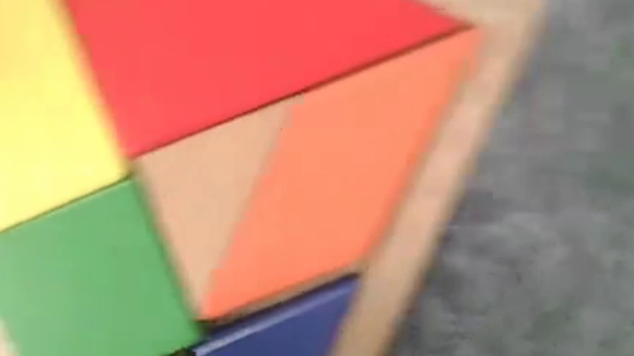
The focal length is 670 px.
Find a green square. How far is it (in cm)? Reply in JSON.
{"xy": [81, 283], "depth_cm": 13.5}
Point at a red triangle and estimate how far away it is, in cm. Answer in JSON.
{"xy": [209, 18], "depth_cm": 12.7}
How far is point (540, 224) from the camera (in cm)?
14.5
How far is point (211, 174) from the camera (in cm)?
13.3
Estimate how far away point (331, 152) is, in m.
0.133
